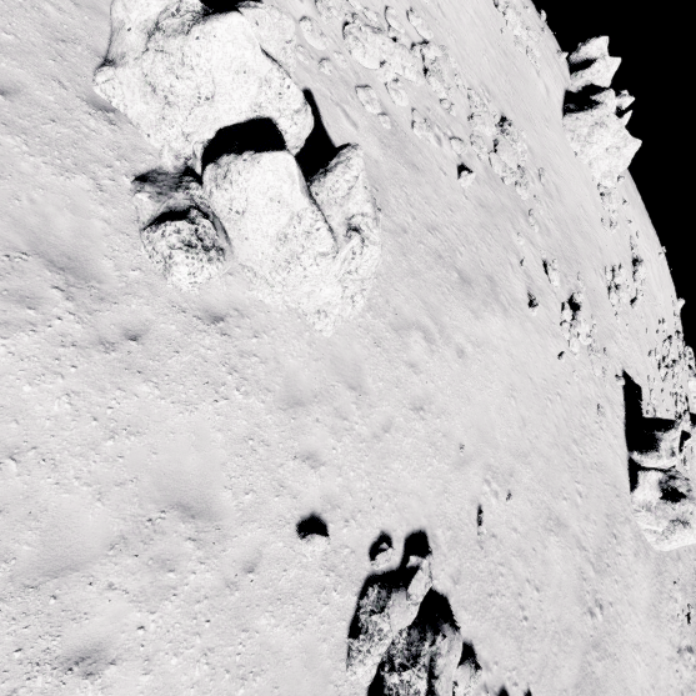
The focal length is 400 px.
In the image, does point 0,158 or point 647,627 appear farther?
point 647,627

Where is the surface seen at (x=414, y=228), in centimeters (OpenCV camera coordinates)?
(206, -376, 1257)

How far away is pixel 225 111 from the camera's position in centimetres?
740

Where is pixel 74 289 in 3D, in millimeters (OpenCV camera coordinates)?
(-4051, -868, 5836)

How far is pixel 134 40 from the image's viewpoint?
6.83 metres

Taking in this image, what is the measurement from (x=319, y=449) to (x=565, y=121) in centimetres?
2780

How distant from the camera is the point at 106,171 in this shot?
6.66 meters

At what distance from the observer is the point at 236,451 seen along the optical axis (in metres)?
6.87

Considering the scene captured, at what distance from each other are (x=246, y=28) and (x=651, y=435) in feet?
83.3

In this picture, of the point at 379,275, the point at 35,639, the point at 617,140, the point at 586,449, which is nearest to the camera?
the point at 35,639

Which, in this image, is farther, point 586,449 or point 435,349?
point 586,449

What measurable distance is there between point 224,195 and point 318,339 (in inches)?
136

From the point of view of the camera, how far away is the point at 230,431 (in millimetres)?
6876

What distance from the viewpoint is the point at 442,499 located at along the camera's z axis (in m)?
10.3

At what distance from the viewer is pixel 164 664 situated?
212 inches

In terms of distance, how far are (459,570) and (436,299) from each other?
24.5 ft

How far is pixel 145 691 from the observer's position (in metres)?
5.15

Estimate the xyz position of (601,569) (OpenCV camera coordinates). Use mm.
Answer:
(9878, 8630, 15798)

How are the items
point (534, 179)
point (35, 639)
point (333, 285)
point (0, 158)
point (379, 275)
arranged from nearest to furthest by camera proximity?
1. point (35, 639)
2. point (0, 158)
3. point (333, 285)
4. point (379, 275)
5. point (534, 179)

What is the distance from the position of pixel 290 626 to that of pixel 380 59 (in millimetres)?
15868

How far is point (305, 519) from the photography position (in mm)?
7472

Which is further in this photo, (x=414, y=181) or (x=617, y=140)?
(x=617, y=140)

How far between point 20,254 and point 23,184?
114cm
